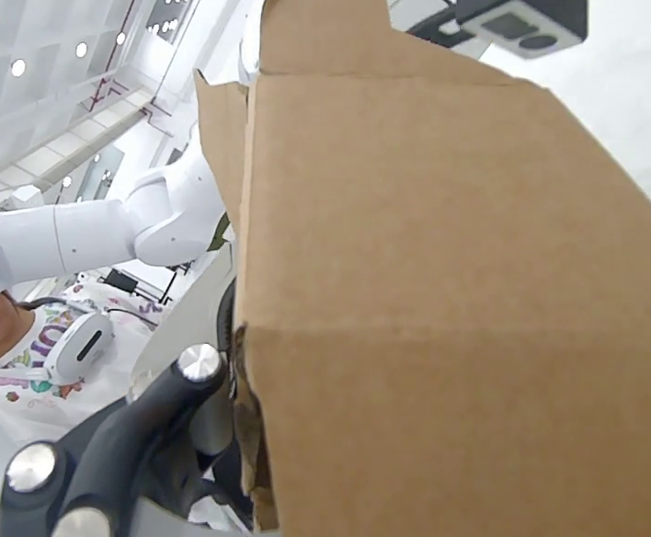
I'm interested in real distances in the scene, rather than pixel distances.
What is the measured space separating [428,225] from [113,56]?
272.06 inches

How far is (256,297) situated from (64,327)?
912 mm

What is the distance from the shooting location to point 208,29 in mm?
4852

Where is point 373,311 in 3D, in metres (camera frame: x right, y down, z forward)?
(0.007, 0.006, 0.068)

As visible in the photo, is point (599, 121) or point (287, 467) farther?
point (599, 121)

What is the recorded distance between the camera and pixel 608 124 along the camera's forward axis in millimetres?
337

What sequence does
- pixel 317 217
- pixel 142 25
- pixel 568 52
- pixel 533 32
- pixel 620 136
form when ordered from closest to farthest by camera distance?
pixel 317 217 < pixel 533 32 < pixel 620 136 < pixel 568 52 < pixel 142 25

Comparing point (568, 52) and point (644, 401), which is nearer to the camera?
point (644, 401)

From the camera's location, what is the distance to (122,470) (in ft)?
0.21

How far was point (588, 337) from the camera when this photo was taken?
6.9 cm

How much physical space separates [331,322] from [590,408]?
39 millimetres

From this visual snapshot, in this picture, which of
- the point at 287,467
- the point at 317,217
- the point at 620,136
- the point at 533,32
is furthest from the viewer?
the point at 620,136

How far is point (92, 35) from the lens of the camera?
5.26 m

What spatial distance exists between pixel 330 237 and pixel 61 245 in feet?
1.67

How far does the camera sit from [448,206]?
3.35 inches

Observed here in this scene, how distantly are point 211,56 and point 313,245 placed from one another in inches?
221.40

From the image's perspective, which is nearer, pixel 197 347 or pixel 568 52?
pixel 197 347

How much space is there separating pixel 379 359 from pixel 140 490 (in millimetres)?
41

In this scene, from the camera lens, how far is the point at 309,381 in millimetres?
62

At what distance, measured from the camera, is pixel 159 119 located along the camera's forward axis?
5.27m

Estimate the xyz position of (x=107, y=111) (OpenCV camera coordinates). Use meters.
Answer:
(-3.002, -2.188, 5.569)

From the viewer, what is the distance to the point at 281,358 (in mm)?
62

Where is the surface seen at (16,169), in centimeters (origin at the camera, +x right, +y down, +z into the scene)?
(-397.8, -127.9, 509.1)
